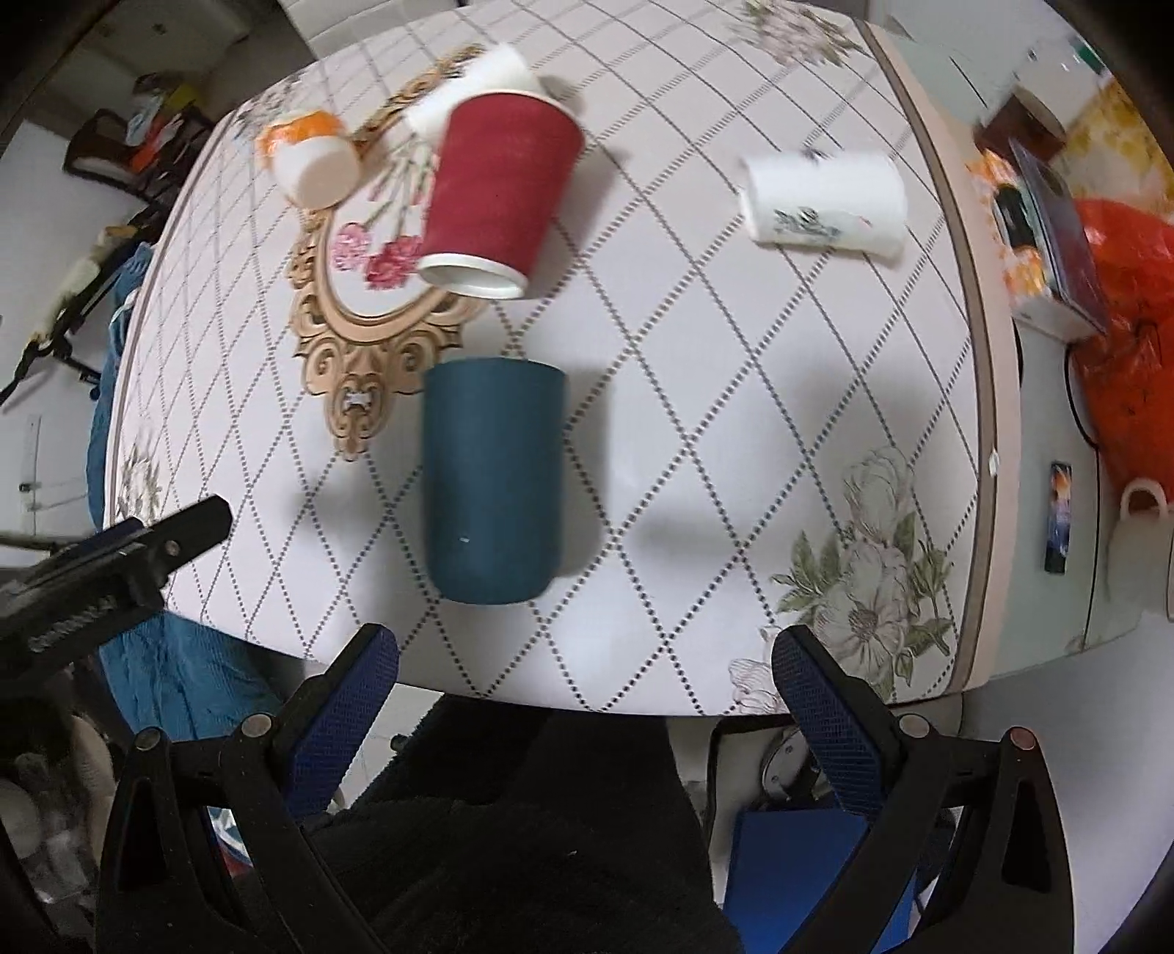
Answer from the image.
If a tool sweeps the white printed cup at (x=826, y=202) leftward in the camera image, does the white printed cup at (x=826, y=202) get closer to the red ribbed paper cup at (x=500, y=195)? yes
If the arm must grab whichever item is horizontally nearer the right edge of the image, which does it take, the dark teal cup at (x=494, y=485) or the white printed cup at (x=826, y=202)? the white printed cup
